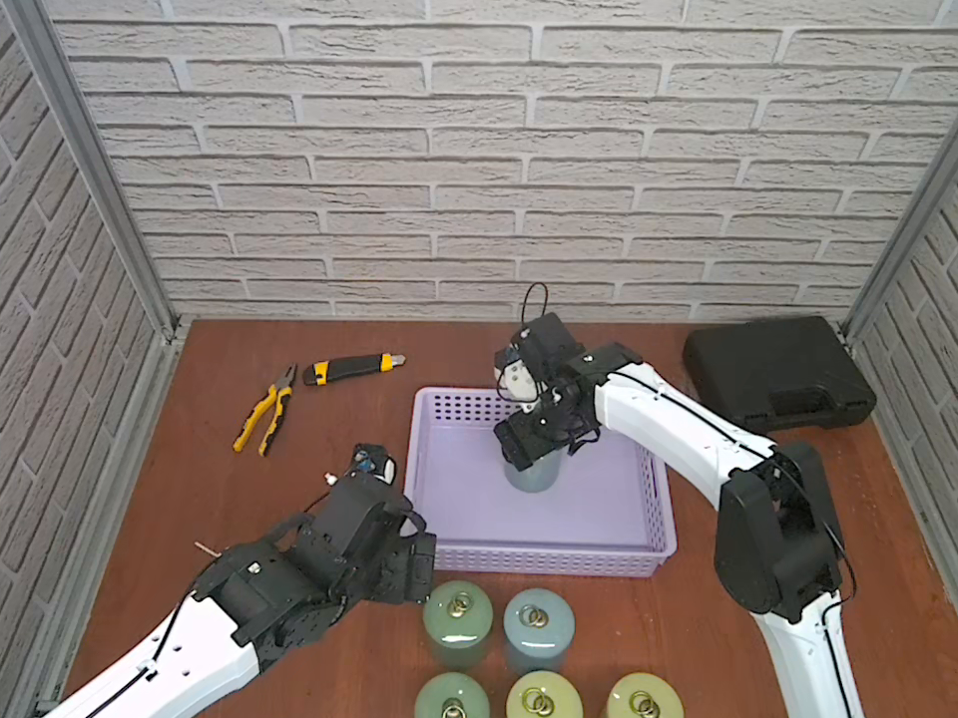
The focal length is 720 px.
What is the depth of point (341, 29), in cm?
89.4
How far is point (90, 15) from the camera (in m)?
0.879
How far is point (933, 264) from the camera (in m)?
1.065
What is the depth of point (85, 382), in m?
1.020
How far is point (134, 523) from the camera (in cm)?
99.7
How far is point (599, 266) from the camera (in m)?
1.184
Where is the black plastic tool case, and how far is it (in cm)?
(793, 372), 110.0 cm
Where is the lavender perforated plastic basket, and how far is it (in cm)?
(613, 507), 100.6 cm
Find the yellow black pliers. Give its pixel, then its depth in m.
(274, 397), 1.104 m
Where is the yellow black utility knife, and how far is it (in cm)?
(314, 374), 113.8 cm
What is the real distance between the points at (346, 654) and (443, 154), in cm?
68.3
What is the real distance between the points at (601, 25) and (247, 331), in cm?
72.6
